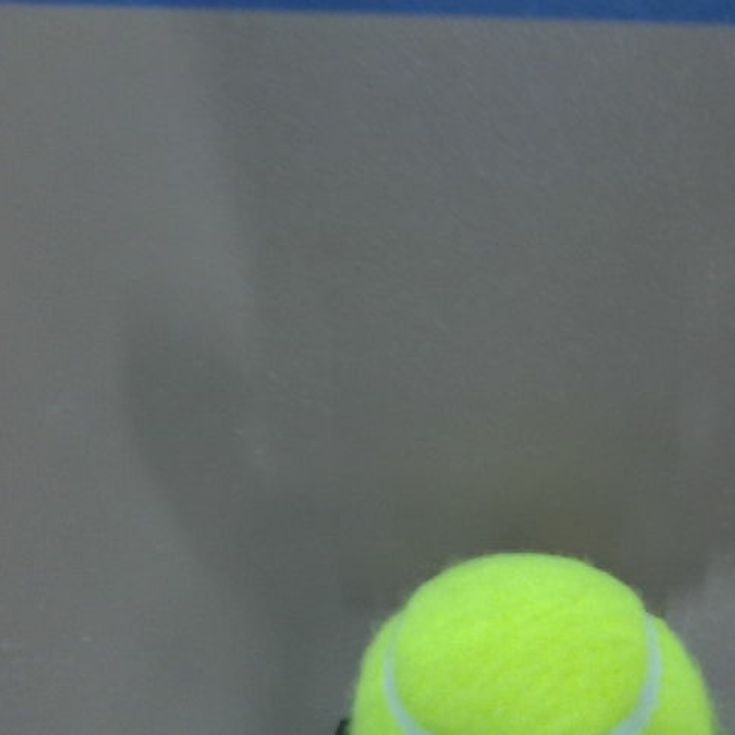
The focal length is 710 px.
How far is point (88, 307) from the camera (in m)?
0.158
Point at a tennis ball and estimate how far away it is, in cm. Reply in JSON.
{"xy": [515, 643], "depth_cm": 12.9}
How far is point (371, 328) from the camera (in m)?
0.157
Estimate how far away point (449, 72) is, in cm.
14.6
